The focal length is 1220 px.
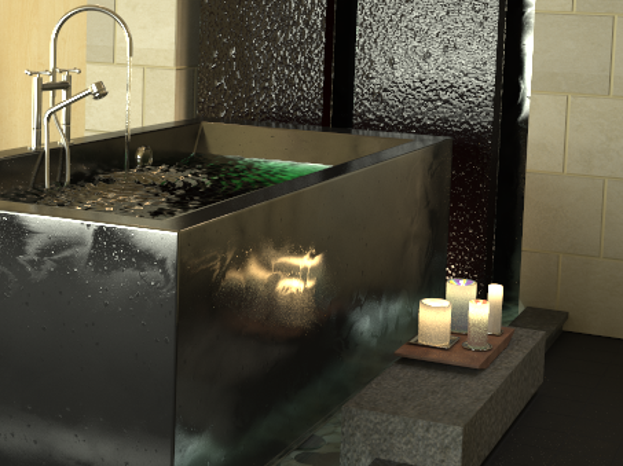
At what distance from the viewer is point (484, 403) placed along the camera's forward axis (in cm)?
333

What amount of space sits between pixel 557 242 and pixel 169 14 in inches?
75.2

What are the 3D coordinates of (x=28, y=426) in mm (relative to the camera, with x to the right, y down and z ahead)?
(-656, 445, 2877)

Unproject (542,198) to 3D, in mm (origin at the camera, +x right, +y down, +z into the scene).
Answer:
(894, -135, 4747)

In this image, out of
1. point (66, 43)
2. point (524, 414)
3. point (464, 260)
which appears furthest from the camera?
point (66, 43)

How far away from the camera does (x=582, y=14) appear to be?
15.0 feet

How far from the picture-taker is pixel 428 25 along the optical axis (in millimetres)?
4821

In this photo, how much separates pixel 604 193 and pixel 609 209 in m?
0.07

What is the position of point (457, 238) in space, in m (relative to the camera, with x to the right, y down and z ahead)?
(0.58, 0.02, 4.93)

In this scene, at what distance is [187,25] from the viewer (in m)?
5.32

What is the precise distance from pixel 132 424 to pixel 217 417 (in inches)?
9.5

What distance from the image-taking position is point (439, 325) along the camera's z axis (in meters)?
3.68

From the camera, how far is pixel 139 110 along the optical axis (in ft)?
17.6

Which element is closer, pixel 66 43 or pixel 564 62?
pixel 564 62

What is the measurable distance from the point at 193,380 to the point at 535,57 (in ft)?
7.91

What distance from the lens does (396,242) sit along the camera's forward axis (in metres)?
4.06

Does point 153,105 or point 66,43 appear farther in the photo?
point 66,43

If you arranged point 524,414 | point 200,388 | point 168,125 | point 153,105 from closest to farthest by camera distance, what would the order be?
point 200,388 → point 524,414 → point 168,125 → point 153,105

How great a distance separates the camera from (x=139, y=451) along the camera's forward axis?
2.77m

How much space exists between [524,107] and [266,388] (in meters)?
2.28

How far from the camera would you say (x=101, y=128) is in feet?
17.9

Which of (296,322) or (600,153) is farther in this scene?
(600,153)

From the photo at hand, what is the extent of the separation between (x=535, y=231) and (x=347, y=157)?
83 centimetres
